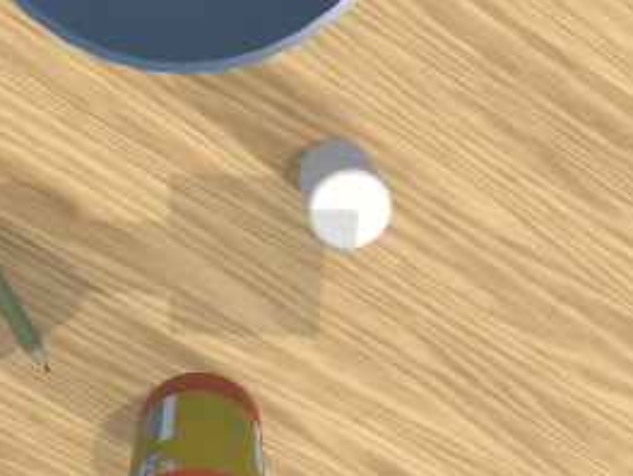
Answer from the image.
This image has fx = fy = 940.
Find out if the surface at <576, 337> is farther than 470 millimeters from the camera No.
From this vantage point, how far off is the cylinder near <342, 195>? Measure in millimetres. Roughly 290 millimeters.
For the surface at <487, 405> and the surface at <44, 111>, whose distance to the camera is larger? The surface at <487, 405>.
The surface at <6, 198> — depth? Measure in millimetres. Roughly 321 millimeters.
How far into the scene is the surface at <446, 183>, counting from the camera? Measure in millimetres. Roughly 334 millimeters.
